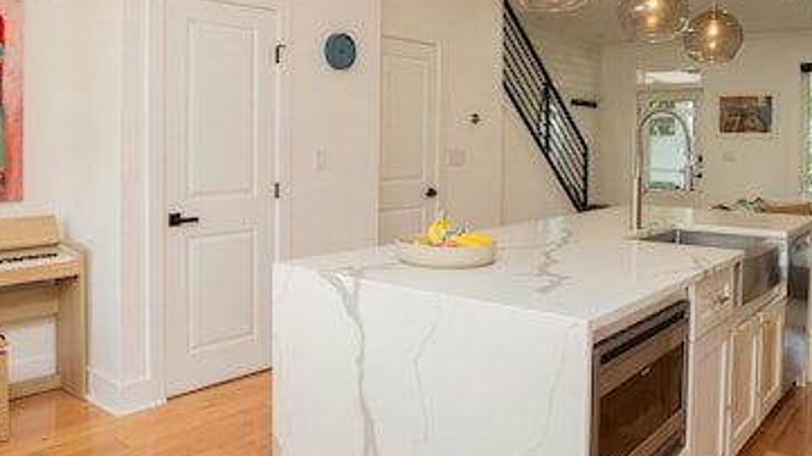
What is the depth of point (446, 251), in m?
2.273
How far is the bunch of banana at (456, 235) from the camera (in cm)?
237.7
